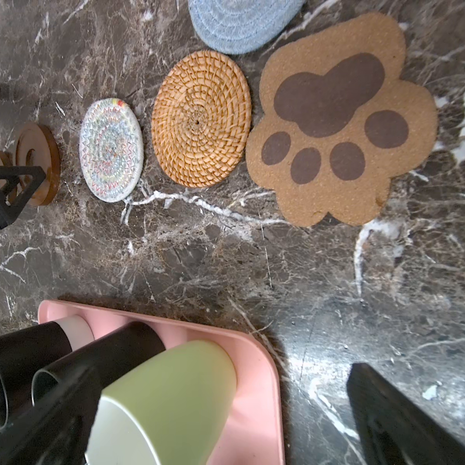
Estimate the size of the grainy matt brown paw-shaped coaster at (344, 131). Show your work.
Real span: about 12.2 cm
Opposite edges: (297, 41), (377, 214)
Span in pixels = sqrt((377 - 297)^2 + (214 - 41)^2) = 191 px
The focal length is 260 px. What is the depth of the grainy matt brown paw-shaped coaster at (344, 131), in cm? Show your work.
Depth = focal length * real span / span in pixels = 260 * 12.2 / 191 = 16.6 cm
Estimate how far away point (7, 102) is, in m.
0.408
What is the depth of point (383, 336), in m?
0.175
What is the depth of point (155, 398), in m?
0.165
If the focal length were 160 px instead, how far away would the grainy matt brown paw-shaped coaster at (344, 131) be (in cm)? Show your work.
Depth = focal length * real span / span in pixels = 160 * 12.2 / 191 = 10.2 cm
